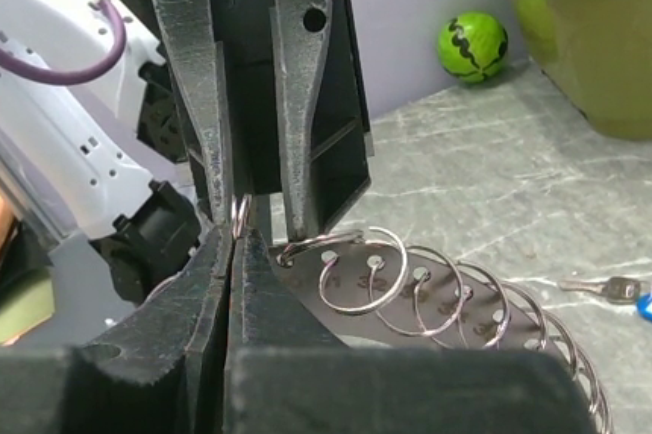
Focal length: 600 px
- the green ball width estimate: 0.08 m
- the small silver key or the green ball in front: The small silver key
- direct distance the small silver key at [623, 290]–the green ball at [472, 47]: 0.35 m
